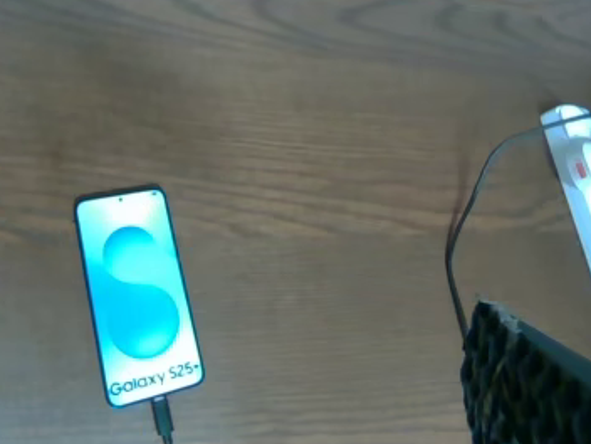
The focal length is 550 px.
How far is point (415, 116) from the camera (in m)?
0.592
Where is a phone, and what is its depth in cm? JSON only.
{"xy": [140, 303], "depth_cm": 42.3}
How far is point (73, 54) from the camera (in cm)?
49.5
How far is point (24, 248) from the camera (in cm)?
42.1
